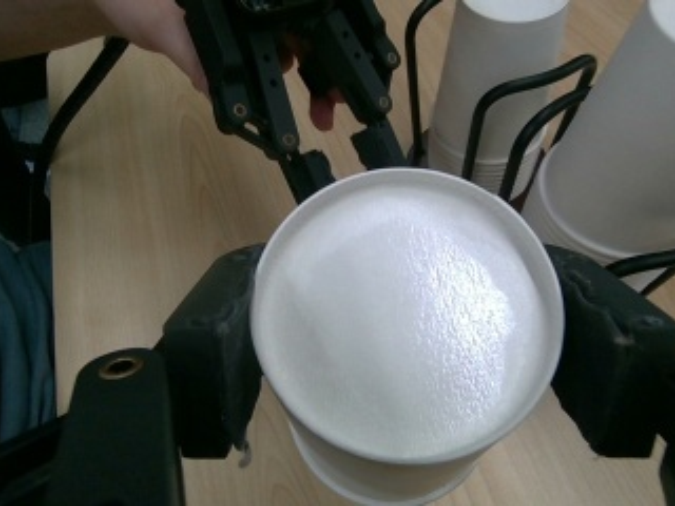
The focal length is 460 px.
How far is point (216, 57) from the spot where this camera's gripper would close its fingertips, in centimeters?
13.0

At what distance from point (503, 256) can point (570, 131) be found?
138mm

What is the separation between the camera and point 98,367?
68 millimetres

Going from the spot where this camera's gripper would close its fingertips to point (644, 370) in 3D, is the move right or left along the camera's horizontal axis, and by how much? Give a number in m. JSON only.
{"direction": "right", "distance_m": 0.032}

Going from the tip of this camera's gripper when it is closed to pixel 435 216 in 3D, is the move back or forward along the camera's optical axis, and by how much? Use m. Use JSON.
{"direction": "back", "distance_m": 0.022}

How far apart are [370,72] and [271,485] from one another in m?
0.230

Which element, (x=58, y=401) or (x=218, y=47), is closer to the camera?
(x=218, y=47)

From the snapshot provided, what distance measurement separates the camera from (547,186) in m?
0.212

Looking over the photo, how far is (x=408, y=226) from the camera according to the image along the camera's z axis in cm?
8.9

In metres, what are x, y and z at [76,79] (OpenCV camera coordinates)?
(-0.260, -0.175, 0.471)

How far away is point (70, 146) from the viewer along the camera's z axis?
0.425 metres

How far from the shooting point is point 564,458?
251 millimetres

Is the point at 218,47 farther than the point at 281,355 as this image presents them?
Yes

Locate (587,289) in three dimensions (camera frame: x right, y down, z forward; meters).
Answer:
(0.044, 0.006, 0.078)

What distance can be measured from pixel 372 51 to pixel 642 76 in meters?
0.115

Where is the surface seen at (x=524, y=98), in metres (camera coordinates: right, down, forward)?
(0.102, -0.085, 0.244)

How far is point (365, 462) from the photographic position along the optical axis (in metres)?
0.074

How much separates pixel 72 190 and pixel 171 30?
238 millimetres

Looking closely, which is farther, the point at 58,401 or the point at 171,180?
the point at 171,180

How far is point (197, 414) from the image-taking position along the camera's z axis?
0.073 m

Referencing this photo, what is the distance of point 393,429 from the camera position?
0.073m

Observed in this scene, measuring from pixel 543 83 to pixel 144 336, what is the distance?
0.292 metres

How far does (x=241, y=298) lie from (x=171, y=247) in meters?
0.300

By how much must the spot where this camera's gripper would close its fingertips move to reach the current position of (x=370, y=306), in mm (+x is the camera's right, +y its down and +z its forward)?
(-9, 3, -28)

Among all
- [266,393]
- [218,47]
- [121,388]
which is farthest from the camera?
[266,393]

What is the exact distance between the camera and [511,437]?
0.260m

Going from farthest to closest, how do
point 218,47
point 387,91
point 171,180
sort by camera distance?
point 171,180 > point 387,91 > point 218,47
